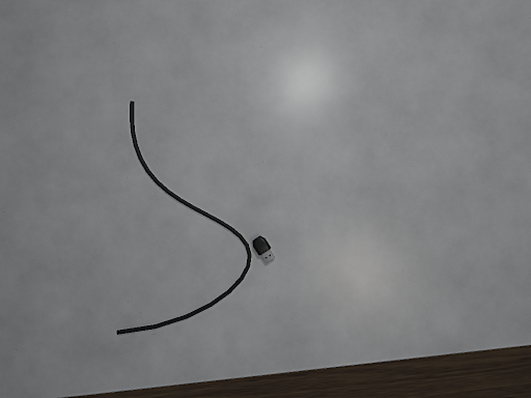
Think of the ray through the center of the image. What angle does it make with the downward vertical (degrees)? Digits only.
1

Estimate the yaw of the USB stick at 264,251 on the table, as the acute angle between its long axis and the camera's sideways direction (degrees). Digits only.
57

